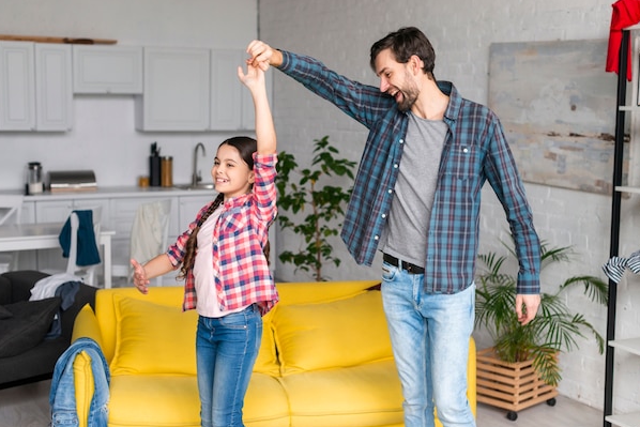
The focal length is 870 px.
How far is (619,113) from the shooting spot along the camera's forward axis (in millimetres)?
4038

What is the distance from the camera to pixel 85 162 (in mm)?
7734

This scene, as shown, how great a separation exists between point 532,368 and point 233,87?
4357mm

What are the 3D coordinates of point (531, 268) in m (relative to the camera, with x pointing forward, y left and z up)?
(2.82, -0.68, -0.18)

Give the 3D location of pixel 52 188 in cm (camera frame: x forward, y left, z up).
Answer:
(725, 221, 20)

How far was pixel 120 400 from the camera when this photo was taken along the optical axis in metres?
3.38

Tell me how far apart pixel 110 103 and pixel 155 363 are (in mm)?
4530

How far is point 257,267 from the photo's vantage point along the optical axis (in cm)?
280

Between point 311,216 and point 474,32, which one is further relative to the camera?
point 311,216

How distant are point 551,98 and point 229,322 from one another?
2853 mm

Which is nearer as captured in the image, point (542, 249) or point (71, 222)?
point (542, 249)

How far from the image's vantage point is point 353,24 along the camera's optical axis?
22.7 ft

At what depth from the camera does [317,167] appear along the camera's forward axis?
24.8 feet

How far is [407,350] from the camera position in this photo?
9.63 ft

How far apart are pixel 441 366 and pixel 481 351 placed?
2146mm

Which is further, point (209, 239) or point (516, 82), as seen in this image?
point (516, 82)

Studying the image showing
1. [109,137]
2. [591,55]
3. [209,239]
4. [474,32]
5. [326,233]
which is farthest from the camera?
[109,137]

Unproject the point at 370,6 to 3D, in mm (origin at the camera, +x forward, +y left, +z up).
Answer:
(6686, -389, 1580)

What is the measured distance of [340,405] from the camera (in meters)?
3.51

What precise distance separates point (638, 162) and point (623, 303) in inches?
28.9

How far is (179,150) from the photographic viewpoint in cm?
820

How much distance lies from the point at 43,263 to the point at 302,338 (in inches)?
163

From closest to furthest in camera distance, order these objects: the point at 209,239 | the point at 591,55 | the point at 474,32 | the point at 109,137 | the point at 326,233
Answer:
the point at 209,239 < the point at 591,55 < the point at 474,32 < the point at 326,233 < the point at 109,137
